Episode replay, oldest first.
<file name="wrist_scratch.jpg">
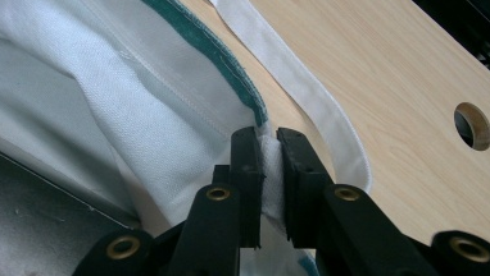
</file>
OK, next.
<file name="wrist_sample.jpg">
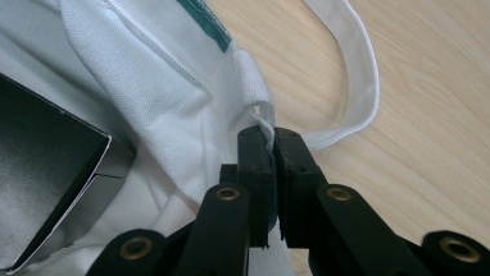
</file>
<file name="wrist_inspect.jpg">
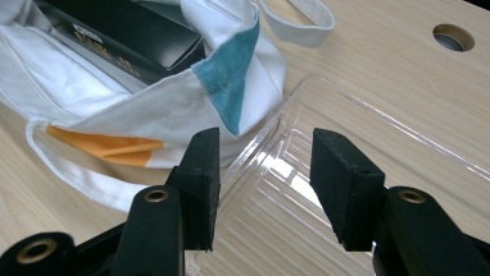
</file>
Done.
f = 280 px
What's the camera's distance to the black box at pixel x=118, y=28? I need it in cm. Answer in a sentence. The picture puts the black box at pixel x=118, y=28 at a depth of 25.1 centimetres.
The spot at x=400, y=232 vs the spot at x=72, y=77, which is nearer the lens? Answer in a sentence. From the camera's viewpoint, the closer of the spot at x=400, y=232 and the spot at x=72, y=77 is the spot at x=400, y=232.
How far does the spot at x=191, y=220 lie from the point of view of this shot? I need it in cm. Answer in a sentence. The spot at x=191, y=220 is at a depth of 7.8 centimetres.
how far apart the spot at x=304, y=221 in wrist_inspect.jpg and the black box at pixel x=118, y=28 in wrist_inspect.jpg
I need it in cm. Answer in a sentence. The segment joining the spot at x=304, y=221 in wrist_inspect.jpg and the black box at pixel x=118, y=28 in wrist_inspect.jpg has a length of 23.7 centimetres.
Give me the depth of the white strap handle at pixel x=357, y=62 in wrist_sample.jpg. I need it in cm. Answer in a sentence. The picture puts the white strap handle at pixel x=357, y=62 in wrist_sample.jpg at a depth of 18.8 centimetres.
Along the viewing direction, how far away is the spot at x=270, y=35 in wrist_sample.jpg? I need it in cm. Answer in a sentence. The spot at x=270, y=35 in wrist_sample.jpg sits 18.5 centimetres from the camera.
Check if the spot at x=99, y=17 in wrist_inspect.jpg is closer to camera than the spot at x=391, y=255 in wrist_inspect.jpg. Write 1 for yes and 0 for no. 0
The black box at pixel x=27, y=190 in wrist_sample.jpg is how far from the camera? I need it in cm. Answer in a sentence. The black box at pixel x=27, y=190 in wrist_sample.jpg has a depth from the camera of 8.6 centimetres.
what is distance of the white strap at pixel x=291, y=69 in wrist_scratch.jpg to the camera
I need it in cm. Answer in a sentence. From where the picture was taken, the white strap at pixel x=291, y=69 in wrist_scratch.jpg is about 21.9 centimetres away.
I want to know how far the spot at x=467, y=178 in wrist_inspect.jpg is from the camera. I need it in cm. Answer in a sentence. As far as I can tell, the spot at x=467, y=178 in wrist_inspect.jpg is 25.7 centimetres from the camera.
